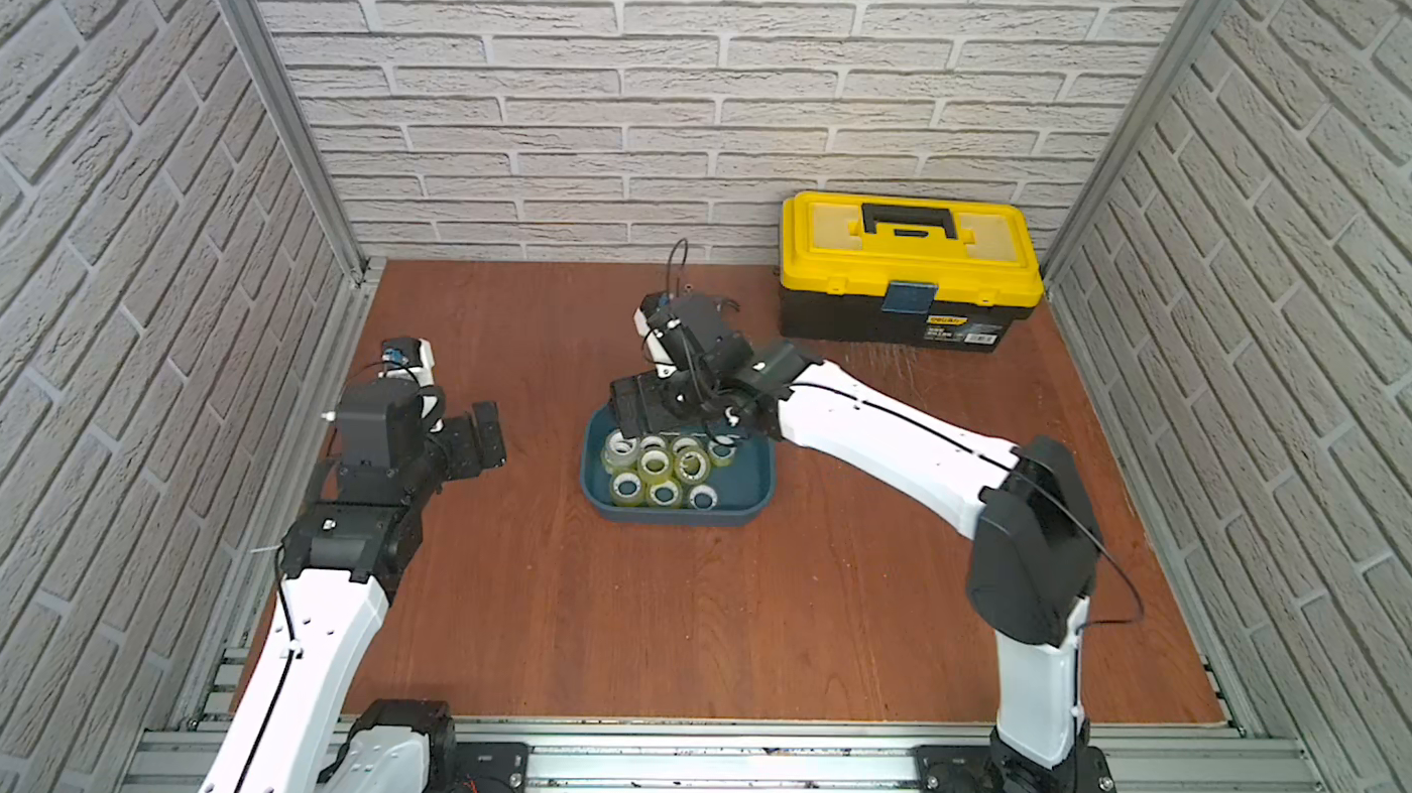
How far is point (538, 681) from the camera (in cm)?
82.2
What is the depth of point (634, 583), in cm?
89.6
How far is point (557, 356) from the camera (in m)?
1.120
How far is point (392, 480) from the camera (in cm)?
57.1
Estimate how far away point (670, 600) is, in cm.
88.1
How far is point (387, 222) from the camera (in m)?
1.206
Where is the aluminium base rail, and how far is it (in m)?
(791, 790), 0.769 m
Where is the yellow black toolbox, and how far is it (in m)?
(951, 273), 1.004 m
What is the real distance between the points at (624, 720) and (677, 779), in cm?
8.3
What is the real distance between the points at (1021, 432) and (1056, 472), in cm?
57.8
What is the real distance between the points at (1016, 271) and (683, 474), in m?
0.533
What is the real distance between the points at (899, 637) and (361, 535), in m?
0.628
